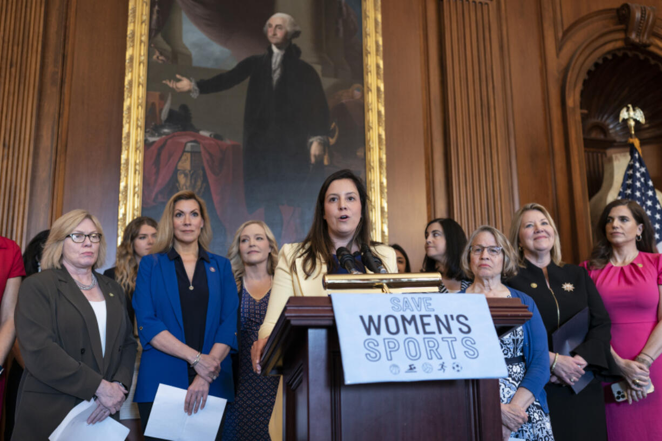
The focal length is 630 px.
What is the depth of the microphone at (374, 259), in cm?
203.6
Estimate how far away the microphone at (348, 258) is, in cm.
201.6
